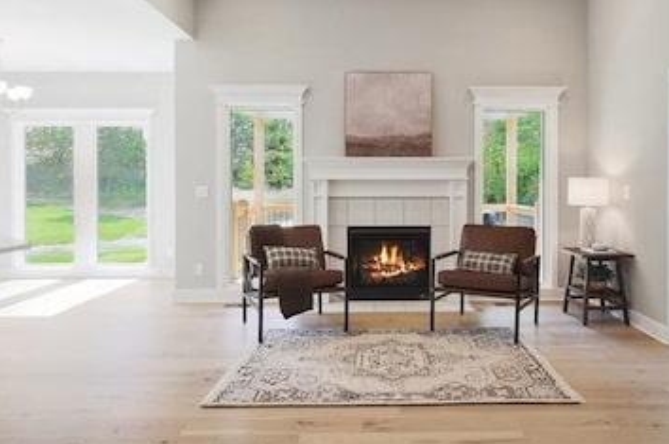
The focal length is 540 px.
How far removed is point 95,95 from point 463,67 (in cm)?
491

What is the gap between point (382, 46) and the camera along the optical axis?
5372 millimetres

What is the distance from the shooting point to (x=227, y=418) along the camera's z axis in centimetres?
292

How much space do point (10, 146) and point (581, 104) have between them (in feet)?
23.6

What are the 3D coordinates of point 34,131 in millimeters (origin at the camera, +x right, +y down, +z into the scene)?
(-3952, -1240, 7568)

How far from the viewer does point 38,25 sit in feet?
17.4

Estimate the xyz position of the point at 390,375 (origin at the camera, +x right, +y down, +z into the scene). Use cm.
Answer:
(37, 96, 343)

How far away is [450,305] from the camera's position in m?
5.31

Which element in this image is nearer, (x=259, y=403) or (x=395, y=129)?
(x=259, y=403)

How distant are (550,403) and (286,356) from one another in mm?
1809

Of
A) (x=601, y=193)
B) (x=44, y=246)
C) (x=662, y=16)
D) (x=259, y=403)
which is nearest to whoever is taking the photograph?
(x=259, y=403)

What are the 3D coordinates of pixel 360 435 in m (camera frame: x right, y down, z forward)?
(0.14, 1.03, 2.66)

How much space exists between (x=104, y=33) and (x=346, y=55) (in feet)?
7.85

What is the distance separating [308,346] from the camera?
13.5 ft

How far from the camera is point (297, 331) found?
179 inches

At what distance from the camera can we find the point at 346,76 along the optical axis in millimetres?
5396

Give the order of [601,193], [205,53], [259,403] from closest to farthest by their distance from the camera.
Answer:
[259,403] < [601,193] < [205,53]

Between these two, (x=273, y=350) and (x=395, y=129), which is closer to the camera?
(x=273, y=350)

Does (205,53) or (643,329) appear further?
(205,53)

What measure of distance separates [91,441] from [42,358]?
62.5 inches

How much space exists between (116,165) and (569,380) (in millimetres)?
6314

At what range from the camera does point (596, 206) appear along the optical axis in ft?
16.4

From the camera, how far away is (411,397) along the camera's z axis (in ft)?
10.1
